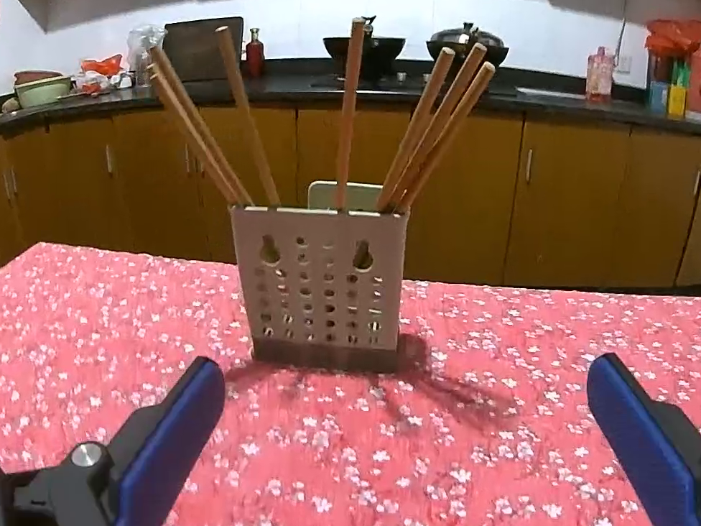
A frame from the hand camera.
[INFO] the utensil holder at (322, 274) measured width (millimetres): 127
